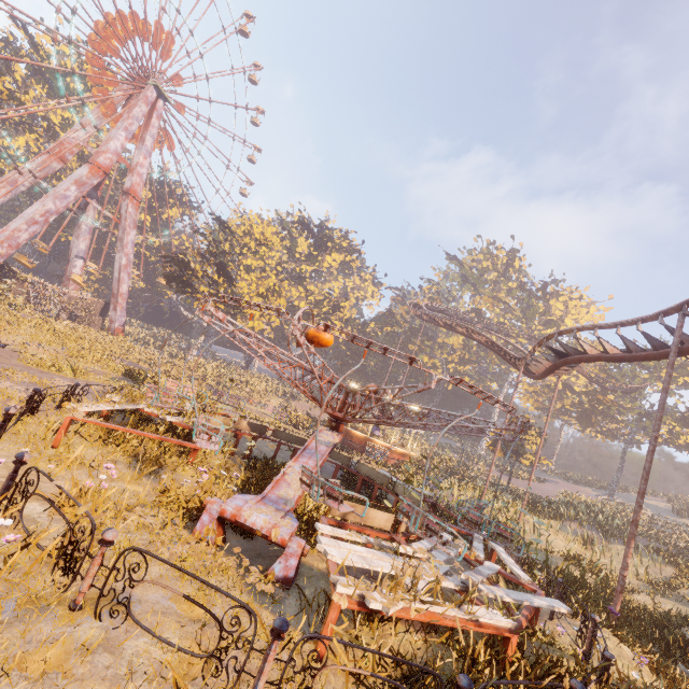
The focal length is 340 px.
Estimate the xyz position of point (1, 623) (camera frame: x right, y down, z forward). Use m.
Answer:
(-3.00, 2.44, 3.01)

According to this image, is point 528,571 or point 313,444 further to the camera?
point 528,571

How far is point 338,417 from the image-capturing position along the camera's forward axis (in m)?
10.1

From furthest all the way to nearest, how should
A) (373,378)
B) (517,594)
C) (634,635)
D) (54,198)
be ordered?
(373,378)
(54,198)
(634,635)
(517,594)

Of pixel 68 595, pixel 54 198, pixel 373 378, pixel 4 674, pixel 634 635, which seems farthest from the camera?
pixel 373 378

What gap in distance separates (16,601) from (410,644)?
4.38 m

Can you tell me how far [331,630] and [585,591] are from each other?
1258 cm

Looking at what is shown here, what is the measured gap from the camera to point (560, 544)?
62.8 feet

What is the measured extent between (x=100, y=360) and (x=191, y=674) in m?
20.8

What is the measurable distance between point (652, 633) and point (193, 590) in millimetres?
14156

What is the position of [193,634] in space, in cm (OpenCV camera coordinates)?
(-163, 313, 372)

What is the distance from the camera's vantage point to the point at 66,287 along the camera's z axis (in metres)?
39.0

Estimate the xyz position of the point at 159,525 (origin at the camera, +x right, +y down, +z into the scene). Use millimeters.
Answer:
(-2742, 2695, 5117)

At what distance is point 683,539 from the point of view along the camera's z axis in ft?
88.5

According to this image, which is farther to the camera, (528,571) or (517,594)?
(528,571)

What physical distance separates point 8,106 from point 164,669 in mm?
80394

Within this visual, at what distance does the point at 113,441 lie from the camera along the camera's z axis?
27.5 feet

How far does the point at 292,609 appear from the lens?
15.8 feet

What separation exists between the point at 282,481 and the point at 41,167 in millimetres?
40261

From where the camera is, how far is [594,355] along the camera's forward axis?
14.4m

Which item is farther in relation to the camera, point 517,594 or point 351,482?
point 351,482

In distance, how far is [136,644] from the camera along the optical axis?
333 cm

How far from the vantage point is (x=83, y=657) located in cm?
300
